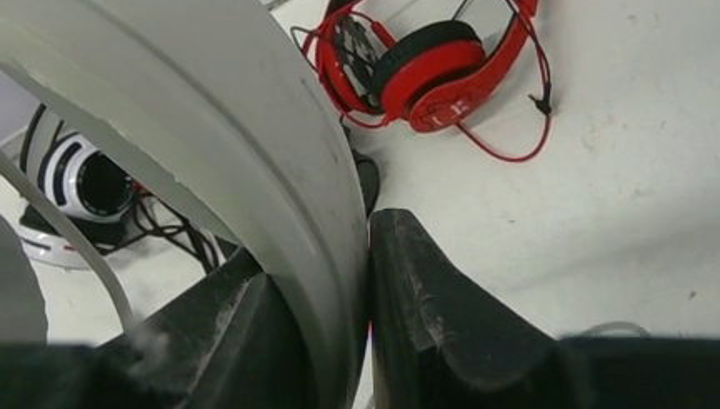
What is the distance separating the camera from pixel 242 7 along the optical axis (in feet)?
0.327

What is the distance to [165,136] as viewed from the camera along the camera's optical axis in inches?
3.31

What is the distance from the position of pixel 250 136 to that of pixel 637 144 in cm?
46.6

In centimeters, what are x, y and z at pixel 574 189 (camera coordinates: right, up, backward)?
(15.5, 1.2, -52.8)

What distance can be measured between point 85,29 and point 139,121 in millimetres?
12

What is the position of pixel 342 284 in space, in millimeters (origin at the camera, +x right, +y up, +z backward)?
(-3, -11, -107)

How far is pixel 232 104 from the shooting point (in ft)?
0.299

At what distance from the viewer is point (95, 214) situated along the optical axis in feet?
2.305

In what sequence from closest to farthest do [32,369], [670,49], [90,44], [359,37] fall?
[32,369] → [90,44] → [670,49] → [359,37]

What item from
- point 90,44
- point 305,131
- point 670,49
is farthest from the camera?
point 670,49

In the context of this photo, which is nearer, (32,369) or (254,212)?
(32,369)

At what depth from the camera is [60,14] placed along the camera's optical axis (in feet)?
0.249

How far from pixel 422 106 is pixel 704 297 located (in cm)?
22.6

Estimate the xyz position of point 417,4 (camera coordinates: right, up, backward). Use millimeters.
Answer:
(49, 170, -600)

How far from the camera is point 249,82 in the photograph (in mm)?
96

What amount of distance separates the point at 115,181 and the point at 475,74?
0.390 m

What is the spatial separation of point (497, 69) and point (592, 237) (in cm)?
13.8

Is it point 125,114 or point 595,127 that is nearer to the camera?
point 125,114

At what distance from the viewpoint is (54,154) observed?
69.5 centimetres

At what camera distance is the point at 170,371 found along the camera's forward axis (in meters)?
0.039

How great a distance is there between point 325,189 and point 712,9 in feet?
1.565

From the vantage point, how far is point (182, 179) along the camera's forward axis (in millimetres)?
89

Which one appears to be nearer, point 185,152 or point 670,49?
point 185,152
